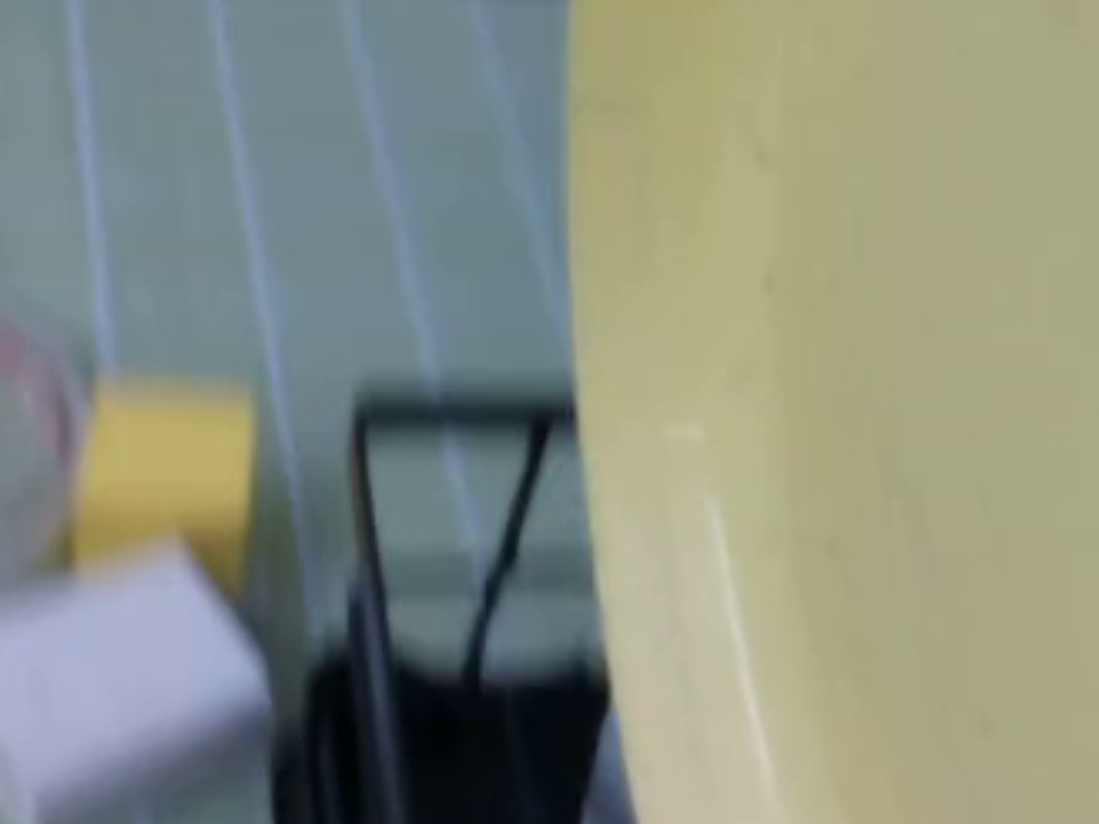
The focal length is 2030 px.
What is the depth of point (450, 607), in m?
0.47
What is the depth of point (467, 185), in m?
0.57
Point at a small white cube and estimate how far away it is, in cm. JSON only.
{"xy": [102, 688], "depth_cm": 40.6}
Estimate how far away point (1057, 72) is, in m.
0.16
